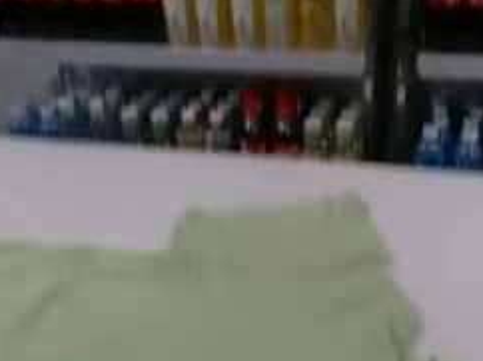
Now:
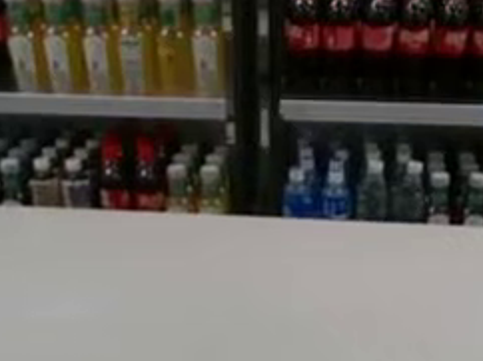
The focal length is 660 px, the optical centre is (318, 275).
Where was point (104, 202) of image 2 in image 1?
[243, 150]
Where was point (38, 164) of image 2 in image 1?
[185, 115]
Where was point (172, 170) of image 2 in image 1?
[308, 124]
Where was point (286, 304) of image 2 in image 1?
[420, 250]
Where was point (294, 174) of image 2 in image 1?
[427, 131]
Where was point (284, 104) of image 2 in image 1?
[422, 61]
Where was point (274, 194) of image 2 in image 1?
[407, 152]
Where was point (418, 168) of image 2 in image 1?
out of view
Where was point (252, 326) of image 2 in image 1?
[388, 268]
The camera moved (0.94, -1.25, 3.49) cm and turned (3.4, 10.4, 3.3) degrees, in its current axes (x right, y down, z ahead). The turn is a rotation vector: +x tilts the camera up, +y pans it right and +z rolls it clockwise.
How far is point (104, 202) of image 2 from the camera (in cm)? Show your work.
In image 1: (243, 150)
Lens distortion: small
Corrected for the turn = (243, 150) rotated by (-3.4, -10.4, -3.3) degrees = (113, 194)
Parallax in x = 113 − 104 = 9 px, too small to triangulate
Depth by eye ≈ 140.2 cm
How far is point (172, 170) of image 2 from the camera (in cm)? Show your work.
In image 1: (308, 124)
Lens distortion: small
Corrected for the turn = (308, 124) rotated by (-3.4, -10.4, -3.3) degrees = (180, 166)
Parallax in x = 180 − 172 = 8 px, too small to triangulate
Depth by eye ≈ 138.6 cm
